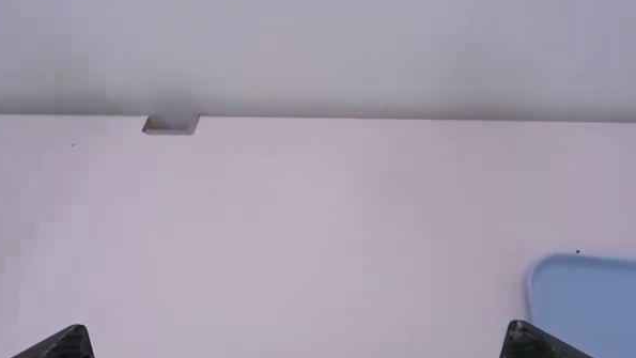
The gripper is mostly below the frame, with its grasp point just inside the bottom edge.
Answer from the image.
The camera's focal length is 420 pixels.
- fingertip distance (the blue tray @ (x=583, y=295)): 322 millimeters.
